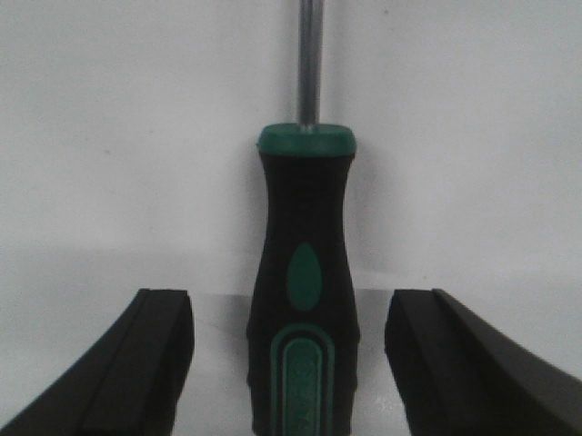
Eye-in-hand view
Q: How far away from the viewer does the surface at (x=348, y=140) sit?
A: ~0.120 m
Q: Let me check the distance from the surface at (x=203, y=224) to the surface at (x=258, y=22).
A: ~0.063 m
Q: camera to the surface at (x=258, y=22) distance pls
A: ~0.125 m
Q: The surface at (x=478, y=306) farther than the surface at (x=302, y=359) by?
A: ~0.026 m
Q: distance from camera to the surface at (x=65, y=400)?
A: ~0.071 m
